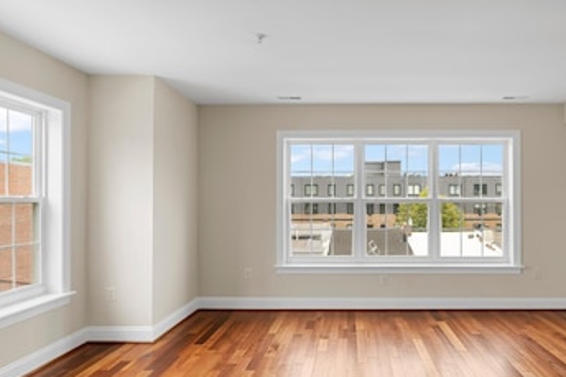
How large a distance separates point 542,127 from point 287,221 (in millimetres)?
3336

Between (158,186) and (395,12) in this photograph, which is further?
(158,186)

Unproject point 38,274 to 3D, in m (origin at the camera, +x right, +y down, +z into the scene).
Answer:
(-2.06, 0.74, 4.69)

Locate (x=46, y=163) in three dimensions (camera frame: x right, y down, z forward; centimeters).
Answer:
(-200, -20, 474)

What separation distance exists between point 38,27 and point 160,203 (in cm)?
197

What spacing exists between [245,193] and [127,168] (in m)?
1.74

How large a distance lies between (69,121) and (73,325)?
182 cm

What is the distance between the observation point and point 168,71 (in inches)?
193

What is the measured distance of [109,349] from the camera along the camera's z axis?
15.7ft

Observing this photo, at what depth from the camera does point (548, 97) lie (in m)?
5.68

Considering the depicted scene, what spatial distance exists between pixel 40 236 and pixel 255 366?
7.15ft

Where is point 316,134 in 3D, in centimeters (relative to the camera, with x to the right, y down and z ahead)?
(44, -66, 640)

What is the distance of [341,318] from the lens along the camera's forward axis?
19.1ft

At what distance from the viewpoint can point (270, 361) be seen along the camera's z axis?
4294mm

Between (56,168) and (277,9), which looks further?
(56,168)

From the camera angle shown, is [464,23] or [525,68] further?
[525,68]

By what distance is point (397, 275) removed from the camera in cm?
622

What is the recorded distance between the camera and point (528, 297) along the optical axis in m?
6.01

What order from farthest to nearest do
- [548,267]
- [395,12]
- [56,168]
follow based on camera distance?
[548,267], [56,168], [395,12]

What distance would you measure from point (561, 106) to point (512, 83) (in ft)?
5.08

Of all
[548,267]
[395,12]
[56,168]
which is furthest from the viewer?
[548,267]

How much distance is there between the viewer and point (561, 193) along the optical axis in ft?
19.8

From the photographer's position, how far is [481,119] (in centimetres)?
618
